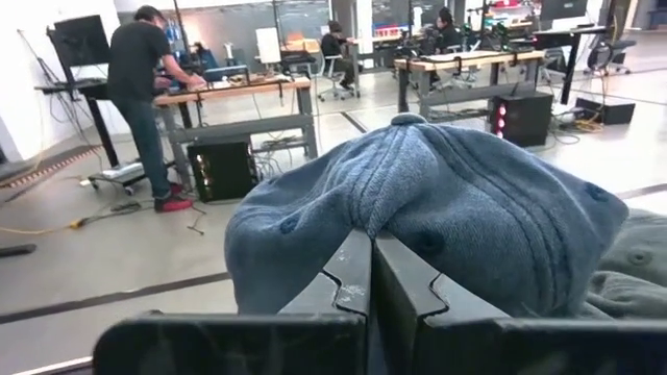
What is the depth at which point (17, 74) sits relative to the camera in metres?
3.861

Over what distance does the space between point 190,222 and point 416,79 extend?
2.529 m

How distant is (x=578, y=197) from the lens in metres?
0.113

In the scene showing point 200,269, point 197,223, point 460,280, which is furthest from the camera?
point 197,223

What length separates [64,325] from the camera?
1.607 meters

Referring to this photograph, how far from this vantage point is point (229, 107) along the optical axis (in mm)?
3049

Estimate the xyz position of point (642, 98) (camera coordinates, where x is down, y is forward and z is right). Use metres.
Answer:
(-1.059, 3.842, 3.524)

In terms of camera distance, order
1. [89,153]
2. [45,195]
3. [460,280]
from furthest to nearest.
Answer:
[89,153]
[45,195]
[460,280]

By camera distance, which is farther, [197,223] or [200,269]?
[197,223]

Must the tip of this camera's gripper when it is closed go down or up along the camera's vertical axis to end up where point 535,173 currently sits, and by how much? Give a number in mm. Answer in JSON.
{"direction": "up", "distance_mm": 25}

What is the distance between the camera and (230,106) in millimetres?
3051

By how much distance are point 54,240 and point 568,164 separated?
391.0 cm

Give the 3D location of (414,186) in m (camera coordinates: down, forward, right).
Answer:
(-0.001, 0.110, 0.026)

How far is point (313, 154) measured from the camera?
311.8 centimetres

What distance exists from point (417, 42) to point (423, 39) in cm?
6.5

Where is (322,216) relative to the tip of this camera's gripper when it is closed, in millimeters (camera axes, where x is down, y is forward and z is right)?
(-11, 2, -15)

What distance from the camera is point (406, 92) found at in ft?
11.345

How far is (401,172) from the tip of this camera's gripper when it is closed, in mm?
28

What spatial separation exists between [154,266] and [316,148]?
1655 mm

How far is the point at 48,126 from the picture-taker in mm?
4175

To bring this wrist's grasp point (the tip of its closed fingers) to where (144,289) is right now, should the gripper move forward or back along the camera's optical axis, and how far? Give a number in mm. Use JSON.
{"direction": "forward", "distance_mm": 1689}

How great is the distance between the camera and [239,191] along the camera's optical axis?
2714 mm

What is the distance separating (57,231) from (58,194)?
2.787ft

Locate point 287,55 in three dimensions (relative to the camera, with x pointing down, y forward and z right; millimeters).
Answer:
(-1166, 2913, -423)

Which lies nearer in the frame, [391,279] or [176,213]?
[391,279]

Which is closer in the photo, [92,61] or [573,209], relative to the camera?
[573,209]

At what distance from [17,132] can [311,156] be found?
3.495 meters
